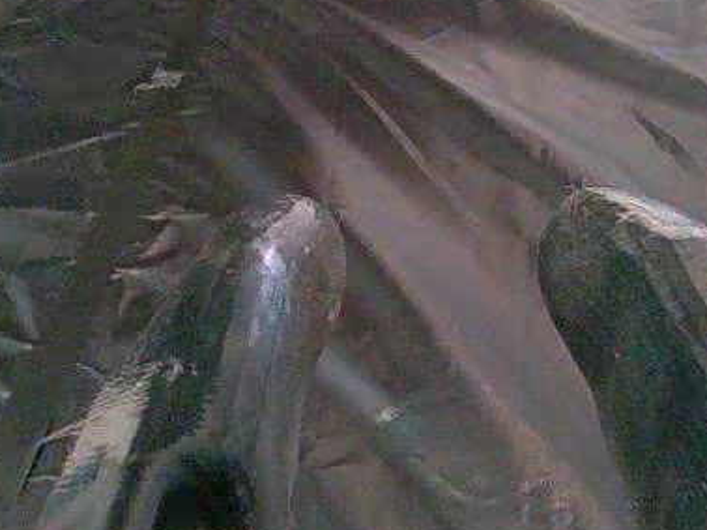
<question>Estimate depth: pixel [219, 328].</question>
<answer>~7.0 cm</answer>
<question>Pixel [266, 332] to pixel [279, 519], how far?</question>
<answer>~1.8 cm</answer>
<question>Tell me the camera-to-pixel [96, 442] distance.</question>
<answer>~6.4 cm</answer>
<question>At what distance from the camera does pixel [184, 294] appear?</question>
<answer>~7.7 cm</answer>
